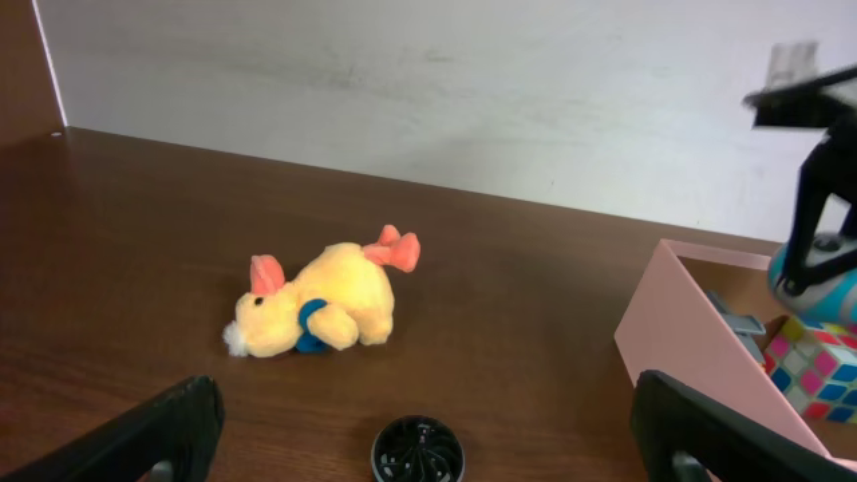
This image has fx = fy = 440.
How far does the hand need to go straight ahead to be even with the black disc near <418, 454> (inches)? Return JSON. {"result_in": 3.4}
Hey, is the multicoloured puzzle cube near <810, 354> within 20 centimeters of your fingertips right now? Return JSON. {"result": false}
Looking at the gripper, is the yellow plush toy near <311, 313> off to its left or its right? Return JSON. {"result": "left"}
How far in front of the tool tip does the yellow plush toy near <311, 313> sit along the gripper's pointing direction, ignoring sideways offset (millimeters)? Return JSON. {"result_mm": 170}
